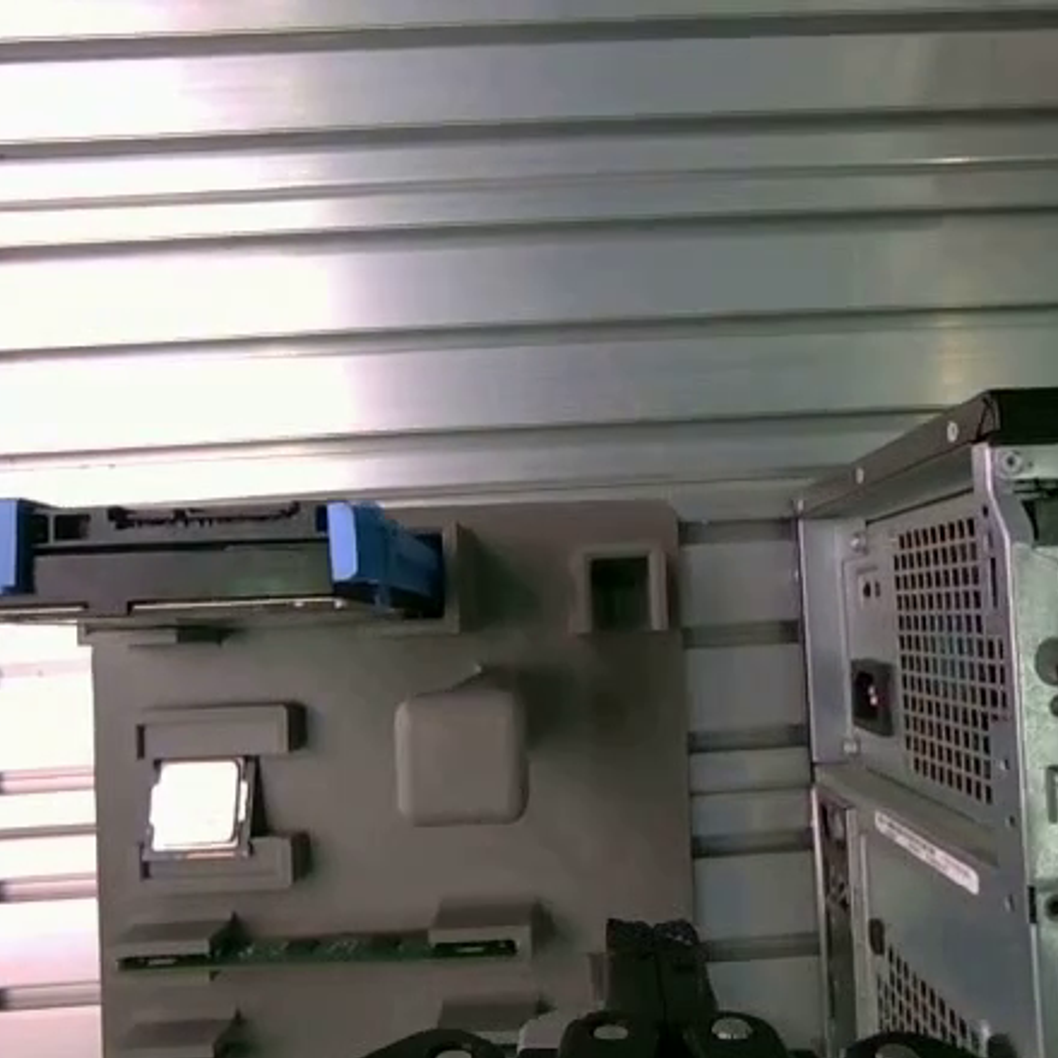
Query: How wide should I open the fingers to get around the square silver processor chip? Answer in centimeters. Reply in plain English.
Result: The real-world width of the square silver processor chip is close to 3.6 cm.
